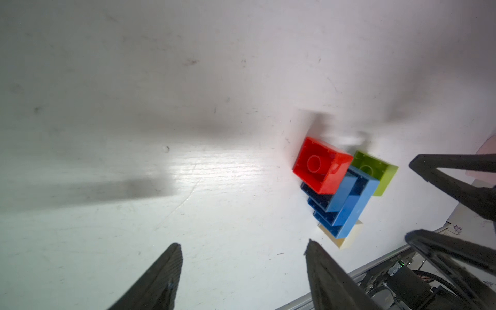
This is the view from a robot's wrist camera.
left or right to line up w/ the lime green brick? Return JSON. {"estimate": "right"}
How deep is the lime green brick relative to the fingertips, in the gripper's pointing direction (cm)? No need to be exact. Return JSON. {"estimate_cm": 8}
